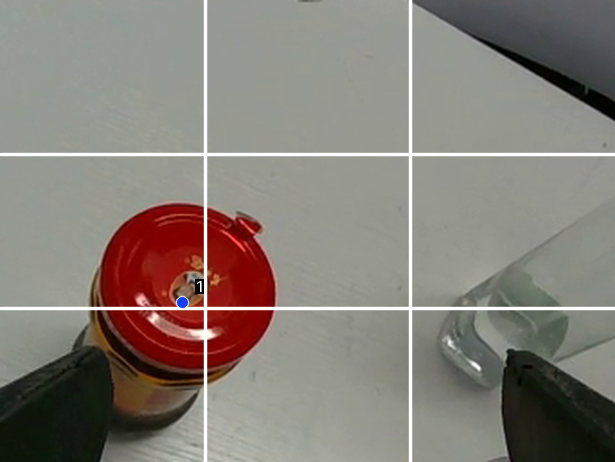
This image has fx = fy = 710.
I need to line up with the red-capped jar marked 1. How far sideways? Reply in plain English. Should be 1.9 inches left.
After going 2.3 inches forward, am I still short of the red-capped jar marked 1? yes
